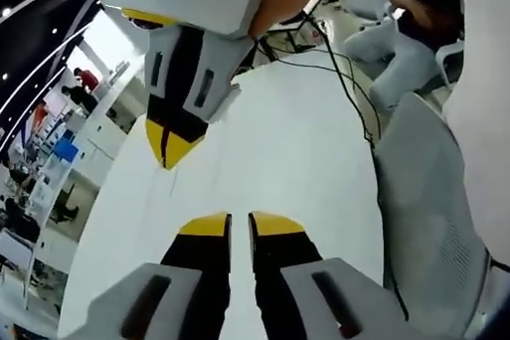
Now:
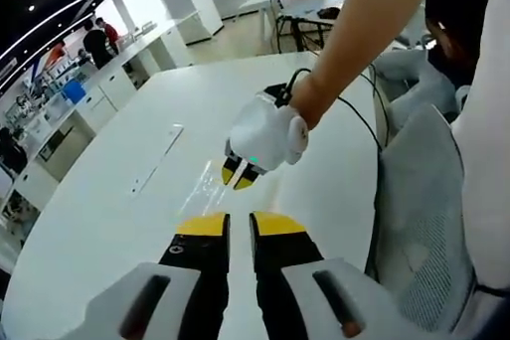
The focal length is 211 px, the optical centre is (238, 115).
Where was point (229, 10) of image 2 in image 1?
hidden
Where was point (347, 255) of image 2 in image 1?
[363, 258]
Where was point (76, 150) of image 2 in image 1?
[85, 207]
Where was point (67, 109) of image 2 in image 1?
[64, 169]
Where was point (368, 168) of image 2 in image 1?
[365, 168]
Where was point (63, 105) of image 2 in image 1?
[59, 166]
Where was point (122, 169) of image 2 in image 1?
[133, 222]
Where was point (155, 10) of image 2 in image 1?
[124, 49]
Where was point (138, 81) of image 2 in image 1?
[125, 124]
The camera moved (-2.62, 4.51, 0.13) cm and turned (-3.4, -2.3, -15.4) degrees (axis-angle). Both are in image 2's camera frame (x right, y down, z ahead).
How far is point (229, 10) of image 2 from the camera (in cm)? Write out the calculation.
In image 1: hidden, so can't triangulate
Depth ~ 464.7 cm
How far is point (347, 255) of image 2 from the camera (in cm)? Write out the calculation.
In image 1: (363, 258)
Lens distortion: too large to triangulate
Depth ~ 25.0 cm
